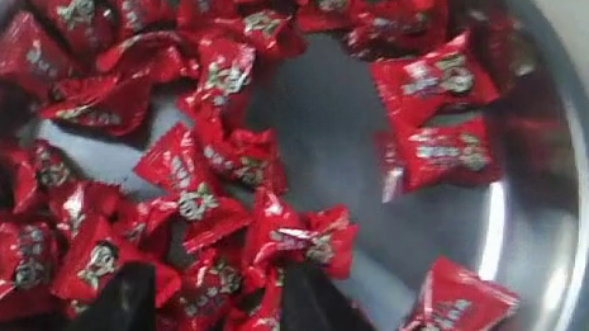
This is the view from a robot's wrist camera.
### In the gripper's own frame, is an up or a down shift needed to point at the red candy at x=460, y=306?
Down.

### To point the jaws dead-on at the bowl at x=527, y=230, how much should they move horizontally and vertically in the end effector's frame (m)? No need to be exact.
Right 0.11 metres, down 0.04 metres.

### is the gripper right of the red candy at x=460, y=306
Nope.

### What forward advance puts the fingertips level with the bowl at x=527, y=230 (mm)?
About 100 millimetres.

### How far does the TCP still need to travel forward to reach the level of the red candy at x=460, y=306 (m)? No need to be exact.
About 0.08 metres.

